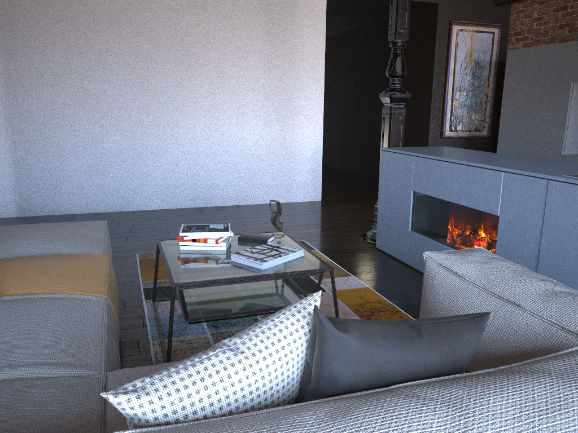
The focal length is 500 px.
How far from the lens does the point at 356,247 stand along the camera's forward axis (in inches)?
166

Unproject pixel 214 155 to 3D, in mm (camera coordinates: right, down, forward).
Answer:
(-853, -729, 5711)

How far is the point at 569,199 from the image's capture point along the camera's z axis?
2352 mm

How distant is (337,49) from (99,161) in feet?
17.4

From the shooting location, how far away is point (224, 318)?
232 centimetres

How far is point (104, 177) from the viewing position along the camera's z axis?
17.6 feet

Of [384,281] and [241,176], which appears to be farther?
[241,176]

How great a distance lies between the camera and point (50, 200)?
207 inches

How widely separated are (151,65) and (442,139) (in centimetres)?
379

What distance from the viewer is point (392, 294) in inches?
125

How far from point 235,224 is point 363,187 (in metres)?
2.89

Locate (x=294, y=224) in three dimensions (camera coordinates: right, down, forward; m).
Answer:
(0.06, 0.05, 4.99)

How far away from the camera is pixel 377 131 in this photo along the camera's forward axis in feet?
25.7

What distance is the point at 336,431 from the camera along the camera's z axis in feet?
2.60

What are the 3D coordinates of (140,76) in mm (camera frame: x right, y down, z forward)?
(-1562, -1507, 5278)

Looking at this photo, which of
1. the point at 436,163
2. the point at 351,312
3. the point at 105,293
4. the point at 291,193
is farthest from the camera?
the point at 291,193

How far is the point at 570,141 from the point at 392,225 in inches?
99.7

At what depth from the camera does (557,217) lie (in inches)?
95.5

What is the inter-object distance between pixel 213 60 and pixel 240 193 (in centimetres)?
152

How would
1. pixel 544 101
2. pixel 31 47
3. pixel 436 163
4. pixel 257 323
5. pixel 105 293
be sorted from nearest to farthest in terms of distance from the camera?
pixel 257 323, pixel 105 293, pixel 436 163, pixel 31 47, pixel 544 101

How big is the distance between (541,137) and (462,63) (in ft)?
5.38

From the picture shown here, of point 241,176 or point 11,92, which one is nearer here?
point 11,92

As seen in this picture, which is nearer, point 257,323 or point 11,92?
point 257,323
